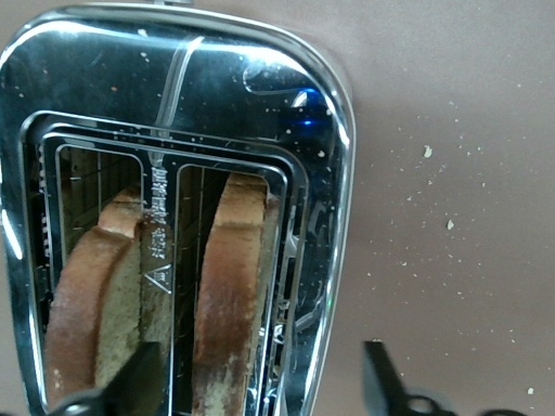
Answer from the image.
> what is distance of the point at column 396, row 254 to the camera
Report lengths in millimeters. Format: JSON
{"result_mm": 358}
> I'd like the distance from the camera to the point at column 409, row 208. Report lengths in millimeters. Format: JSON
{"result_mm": 343}
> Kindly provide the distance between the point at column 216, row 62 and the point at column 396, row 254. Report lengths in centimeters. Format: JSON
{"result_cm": 26.0}
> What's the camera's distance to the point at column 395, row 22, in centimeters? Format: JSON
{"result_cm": 29.6}
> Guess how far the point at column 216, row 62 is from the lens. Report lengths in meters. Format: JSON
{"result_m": 0.148}
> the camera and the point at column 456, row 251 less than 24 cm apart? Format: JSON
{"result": false}
